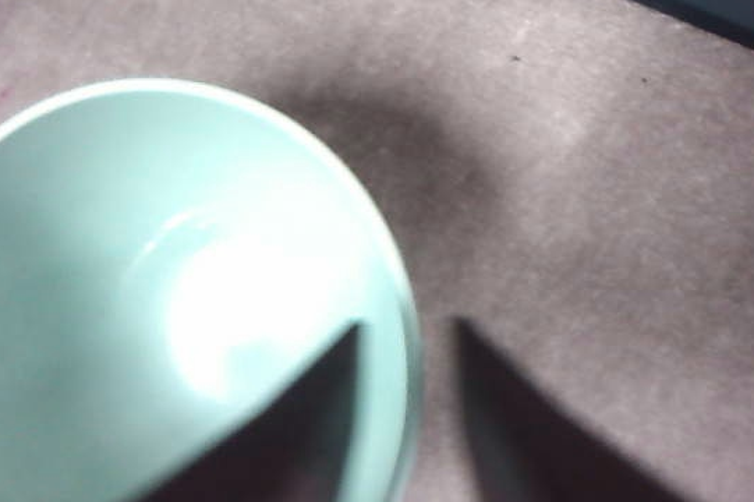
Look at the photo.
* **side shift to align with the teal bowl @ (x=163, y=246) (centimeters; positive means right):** -7
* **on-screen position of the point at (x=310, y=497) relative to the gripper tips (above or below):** below
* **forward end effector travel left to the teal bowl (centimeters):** 5
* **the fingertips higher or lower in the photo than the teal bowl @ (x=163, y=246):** lower
